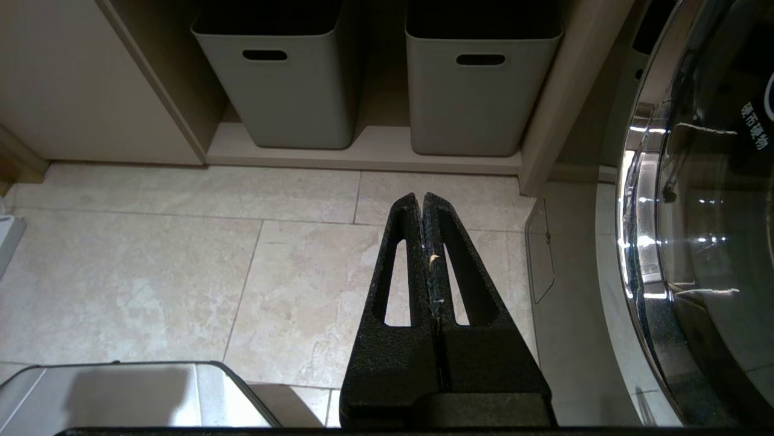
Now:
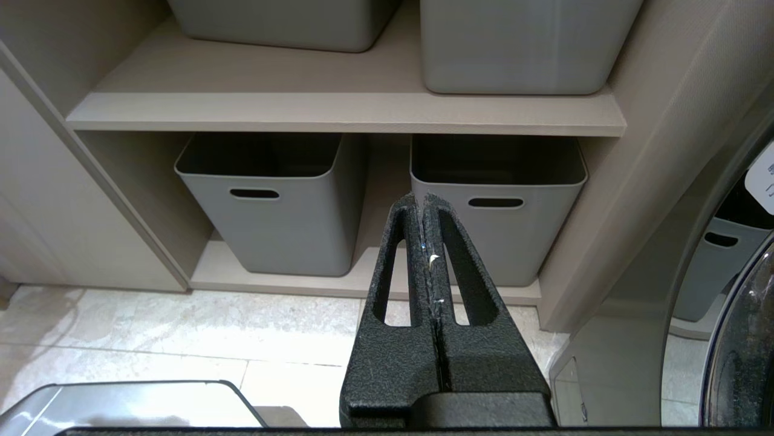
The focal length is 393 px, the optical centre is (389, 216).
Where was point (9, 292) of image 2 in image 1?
[43, 168]
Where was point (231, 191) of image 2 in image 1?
[243, 53]
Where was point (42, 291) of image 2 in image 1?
[72, 168]
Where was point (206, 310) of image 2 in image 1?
[222, 181]
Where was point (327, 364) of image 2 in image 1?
[332, 222]
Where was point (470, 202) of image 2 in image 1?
[458, 60]
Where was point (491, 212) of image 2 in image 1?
[477, 71]
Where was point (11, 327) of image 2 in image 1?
[51, 197]
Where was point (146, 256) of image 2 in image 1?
[167, 125]
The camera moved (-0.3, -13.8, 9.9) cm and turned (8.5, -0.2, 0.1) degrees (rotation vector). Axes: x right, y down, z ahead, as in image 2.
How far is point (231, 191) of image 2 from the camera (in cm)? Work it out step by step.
Match in image 1: (243, 53)
Lens distortion: small
Without the rotation = (243, 53) rotated by (-8.5, 0.2, -0.1) degrees = (251, 118)
Disparity in y = 118 - 191 = -73 px
Pixels from centre = 118 - 216 = -98 px
Depth = (focal length * move down - pixels from centre * move ahead) / disparity = (393 * (-13.8) - (-98) * 9.9) / (-73) = (-5423.4 - (-970.2)) / (-73) = -4453.2 / (-73) = 61.0 cm
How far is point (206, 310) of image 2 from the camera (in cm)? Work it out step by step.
Match in image 1: (222, 181)
Lens distortion: small
Without the rotation = (222, 181) rotated by (-8.5, 0.2, -0.1) degrees = (224, 240)
Disparity in y = 240 - 310 = -70 px
Pixels from centre = 240 - 216 = 24 px
Depth = (focal length * move down - pixels from centre * move ahead) / disparity = (393 * (-13.8) - 24 * 9.9) / (-70) = (-5423.4 - 237.6) / (-70) = -5661 / (-70) = 80.9 cm
